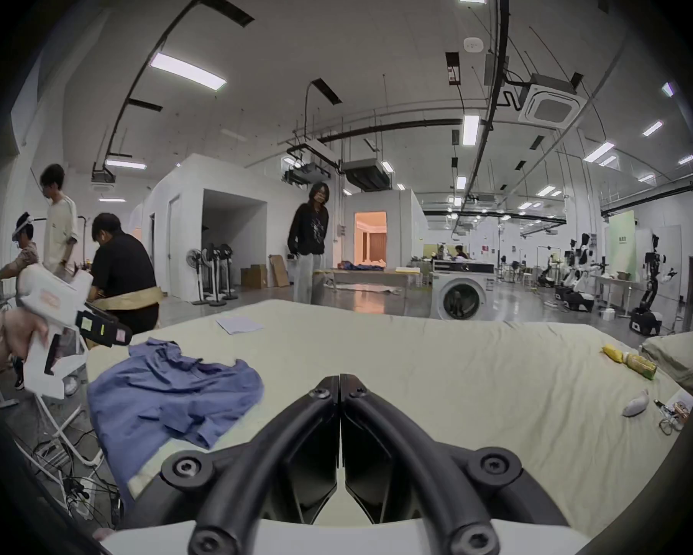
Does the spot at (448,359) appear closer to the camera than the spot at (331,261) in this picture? Yep.
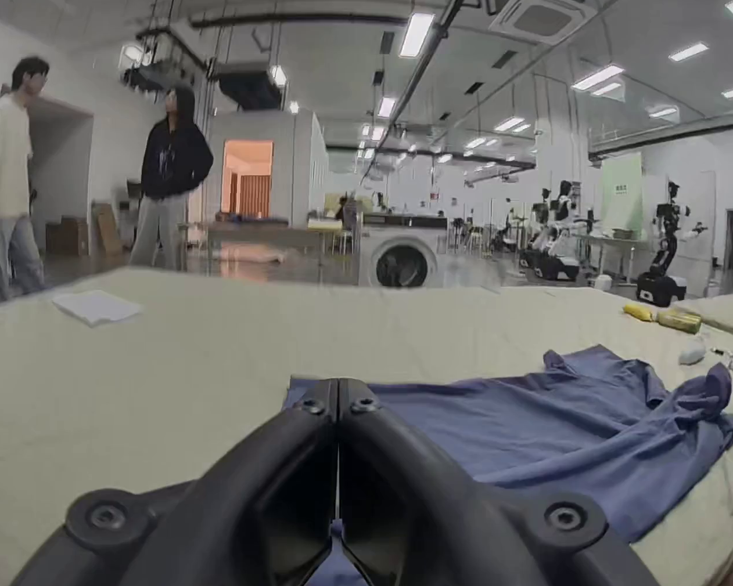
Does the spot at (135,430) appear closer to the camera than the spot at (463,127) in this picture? Yep.
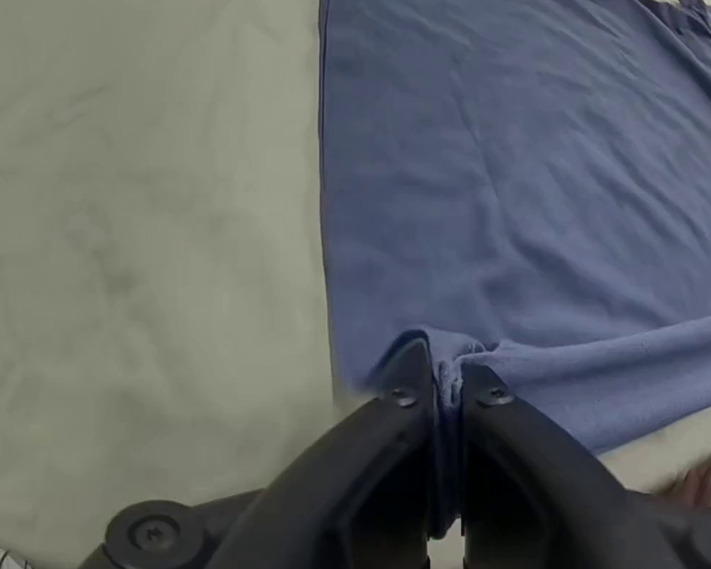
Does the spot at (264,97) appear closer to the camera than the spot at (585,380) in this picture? Nope.
